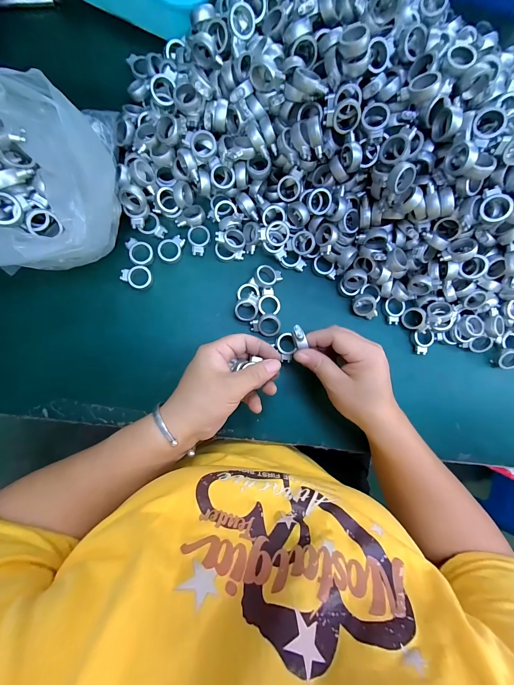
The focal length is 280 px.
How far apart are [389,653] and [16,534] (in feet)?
0.79

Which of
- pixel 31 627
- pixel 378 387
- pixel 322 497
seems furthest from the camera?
pixel 378 387

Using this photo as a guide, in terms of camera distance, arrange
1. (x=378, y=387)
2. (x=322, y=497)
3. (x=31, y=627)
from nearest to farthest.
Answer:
1. (x=31, y=627)
2. (x=322, y=497)
3. (x=378, y=387)

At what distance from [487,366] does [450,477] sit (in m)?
0.16

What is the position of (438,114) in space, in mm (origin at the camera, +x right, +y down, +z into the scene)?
(169, -212, 260)

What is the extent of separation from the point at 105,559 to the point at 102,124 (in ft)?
1.27

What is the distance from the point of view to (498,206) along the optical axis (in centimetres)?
27.0

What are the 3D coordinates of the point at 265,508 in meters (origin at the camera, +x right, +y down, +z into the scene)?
(0.006, 0.125, 0.210)

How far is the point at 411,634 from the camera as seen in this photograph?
154 mm

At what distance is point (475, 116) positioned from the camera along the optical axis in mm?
246

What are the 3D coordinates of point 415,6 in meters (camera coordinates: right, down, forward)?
(0.157, -0.335, 0.277)

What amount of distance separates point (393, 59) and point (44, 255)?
1.224ft

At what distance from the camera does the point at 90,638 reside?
11.7 centimetres

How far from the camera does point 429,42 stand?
0.842ft

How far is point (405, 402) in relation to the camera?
0.36m

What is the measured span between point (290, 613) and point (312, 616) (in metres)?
0.02

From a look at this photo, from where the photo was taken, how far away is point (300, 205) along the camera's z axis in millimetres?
302

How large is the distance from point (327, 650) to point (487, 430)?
32.9cm

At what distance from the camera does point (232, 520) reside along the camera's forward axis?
0.637 feet

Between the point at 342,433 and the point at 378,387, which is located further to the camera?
the point at 342,433

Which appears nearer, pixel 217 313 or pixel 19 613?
pixel 19 613

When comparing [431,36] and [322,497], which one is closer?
[322,497]

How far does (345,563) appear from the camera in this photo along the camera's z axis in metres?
0.18
